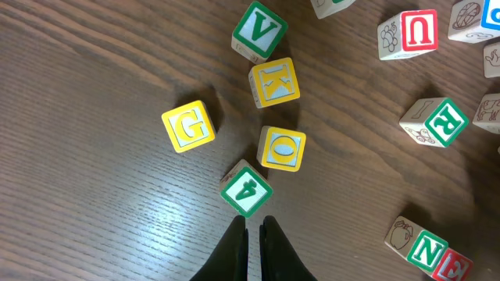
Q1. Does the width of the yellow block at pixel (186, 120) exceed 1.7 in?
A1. nope

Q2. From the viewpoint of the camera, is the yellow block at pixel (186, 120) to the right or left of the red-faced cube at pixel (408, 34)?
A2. left

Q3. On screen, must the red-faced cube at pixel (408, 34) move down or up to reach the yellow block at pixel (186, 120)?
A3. down

